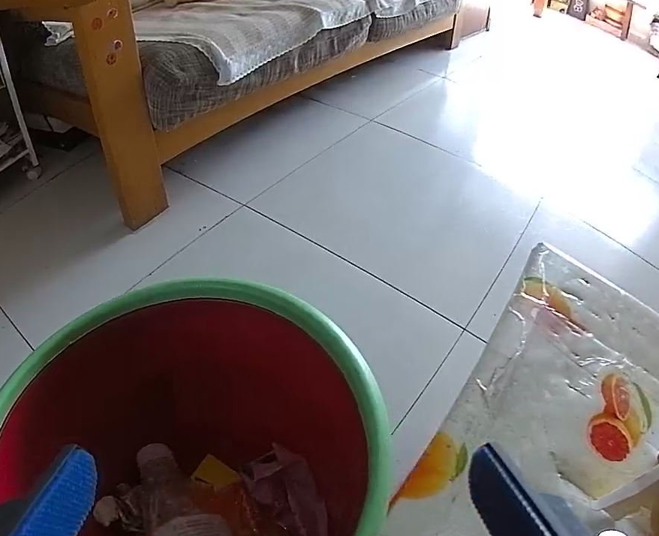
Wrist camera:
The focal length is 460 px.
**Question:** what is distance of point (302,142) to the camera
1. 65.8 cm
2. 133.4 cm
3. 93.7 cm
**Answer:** 2

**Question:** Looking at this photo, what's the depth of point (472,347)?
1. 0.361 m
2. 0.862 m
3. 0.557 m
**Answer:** 2

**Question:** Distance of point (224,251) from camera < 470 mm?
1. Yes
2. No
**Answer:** 2

